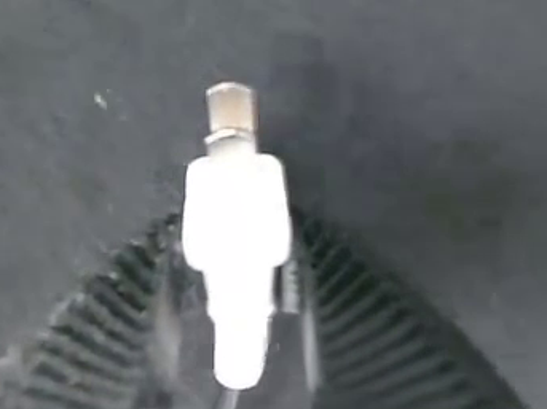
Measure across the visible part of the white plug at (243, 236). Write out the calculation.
True span ≈ 1.7 cm
Edges: (182, 236), (291, 236)
Span in the image = 291 − 182 = 109 px
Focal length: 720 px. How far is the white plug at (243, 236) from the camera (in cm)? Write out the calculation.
Depth = focal length × true span ÷ span in the image = 720 × 1.7 ÷ 109 = 11.2 cm
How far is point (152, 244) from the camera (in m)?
0.115
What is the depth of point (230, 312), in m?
0.120
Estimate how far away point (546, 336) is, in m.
0.145
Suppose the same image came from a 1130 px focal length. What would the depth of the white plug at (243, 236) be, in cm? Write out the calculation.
Depth = focal length × true span ÷ span in the image = 1130 × 1.7 ÷ 109 = 17.6 cm
